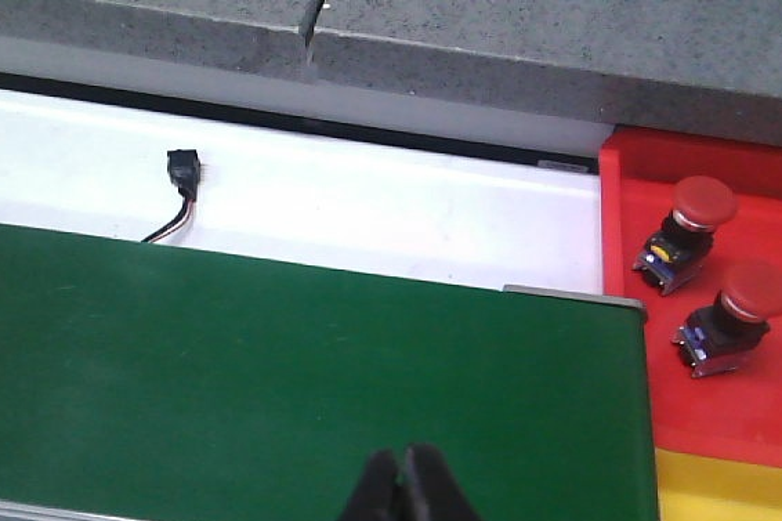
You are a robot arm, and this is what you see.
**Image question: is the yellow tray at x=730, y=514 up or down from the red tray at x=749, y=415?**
Down.

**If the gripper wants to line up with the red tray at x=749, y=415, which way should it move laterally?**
Right.

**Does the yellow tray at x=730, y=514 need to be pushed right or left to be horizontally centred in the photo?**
Left.

